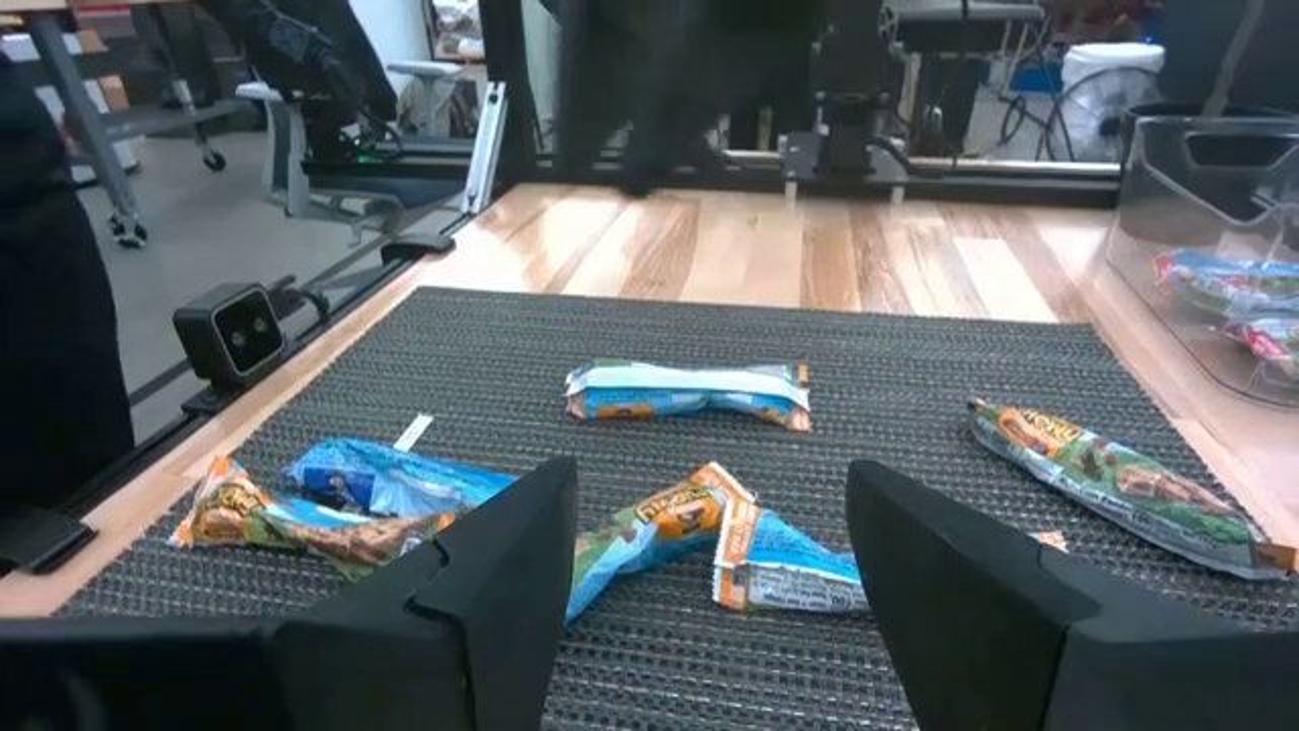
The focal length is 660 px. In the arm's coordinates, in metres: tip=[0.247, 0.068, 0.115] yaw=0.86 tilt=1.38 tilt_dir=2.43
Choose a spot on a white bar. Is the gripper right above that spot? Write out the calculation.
White bar: pixel (687, 396)
Spot straight below the gripper: below the image
Gap right in the image ≈ 0.010 m
Gap up in the image ≈ 0.206 m
Image right, in the arm's axes = (cos(yaw), sin(yaw)) = (cos(0.86), sin(0.86)) = (0.652, 0.758)
Image up, in the arm's axes = (-sin(yaw), cos(yaw)) = (-0.758, 0.652)
Move = gap right × image right + gap up × image up = 0.010 × (0.652, 0.758) + 0.206 × (-0.758, 0.652) = (-0.150, 0.142) m
Target = tip + move = (0.247, 0.068) + (-0.150, 0.142) = (0.097, 0.210) m
Length of the move = √((-0.150)² + 0.142²) = 0.207 m
Lined up (within 0.02 m)? 0.207 ≥ 0.02, so no
